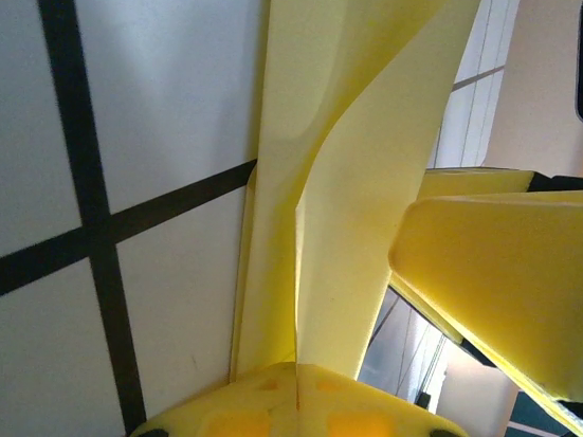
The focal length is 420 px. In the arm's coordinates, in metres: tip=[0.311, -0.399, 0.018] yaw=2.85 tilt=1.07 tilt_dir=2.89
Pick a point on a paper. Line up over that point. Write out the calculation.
Paper: pixel (341, 187)
Where the gripper would land: (257, 370)
Offset right in the picture ≈ 0.019 m
Offset up in the picture ≈ 0.040 m
Picture right, in the arm's axes = (cos(yaw), sin(yaw)) = (cos(2.85), sin(2.85)) = (-0.958, 0.287)
Picture up, in the arm's axes = (-sin(yaw), cos(yaw)) = (-0.287, -0.958)
Move = offset right × picture right + offset up × picture up = 0.019 × (-0.958, 0.287) + 0.040 × (-0.287, -0.958) = (-0.030, -0.033) m
Target = tip + move = (0.311, -0.399) + (-0.030, -0.033) = (0.281, -0.432) m
Length of the move = √((-0.030)² + (-0.033)²) = 0.045 m
Lined up before moving (within 0.02 m)? 0.045 ≥ 0.02, so no
